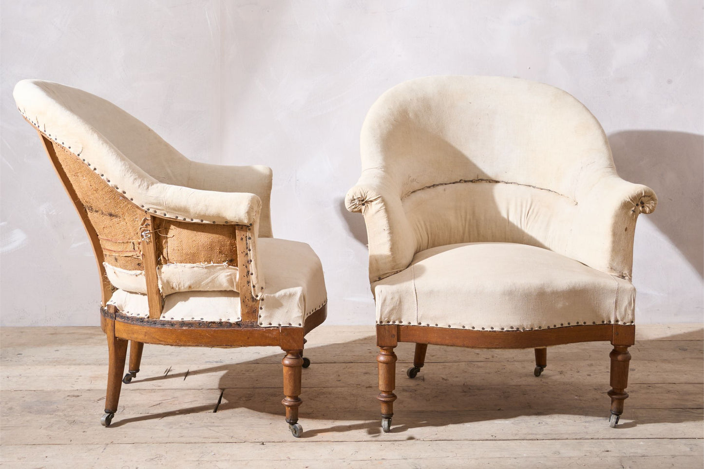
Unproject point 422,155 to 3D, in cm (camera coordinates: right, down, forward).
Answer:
(24, -27, 198)

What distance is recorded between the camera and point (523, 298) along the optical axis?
4.83 feet

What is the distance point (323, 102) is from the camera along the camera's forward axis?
7.99ft

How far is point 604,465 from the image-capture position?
1.41 meters

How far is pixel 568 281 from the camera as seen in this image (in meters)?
1.50

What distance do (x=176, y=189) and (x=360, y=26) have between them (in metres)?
1.30

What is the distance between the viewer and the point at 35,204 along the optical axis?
95.8 inches

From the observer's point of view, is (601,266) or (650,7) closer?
(601,266)

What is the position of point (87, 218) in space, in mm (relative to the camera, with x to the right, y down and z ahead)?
(-720, -42, 1580)

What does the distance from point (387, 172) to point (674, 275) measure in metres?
1.49

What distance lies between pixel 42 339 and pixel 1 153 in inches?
30.9

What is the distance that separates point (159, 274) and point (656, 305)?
6.84ft

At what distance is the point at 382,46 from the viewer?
7.86 ft

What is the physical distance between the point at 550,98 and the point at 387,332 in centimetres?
103

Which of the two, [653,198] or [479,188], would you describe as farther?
[479,188]

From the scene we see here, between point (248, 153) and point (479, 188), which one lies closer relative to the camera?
point (479, 188)

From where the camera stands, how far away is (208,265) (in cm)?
146

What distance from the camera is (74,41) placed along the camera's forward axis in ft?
7.69

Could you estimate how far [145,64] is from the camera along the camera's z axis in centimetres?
238

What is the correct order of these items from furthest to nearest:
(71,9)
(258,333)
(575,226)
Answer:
(71,9) → (575,226) → (258,333)

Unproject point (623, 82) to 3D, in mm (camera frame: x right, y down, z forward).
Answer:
(1119, -628, 2389)

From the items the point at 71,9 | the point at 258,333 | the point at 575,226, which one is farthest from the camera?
the point at 71,9

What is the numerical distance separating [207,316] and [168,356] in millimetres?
774
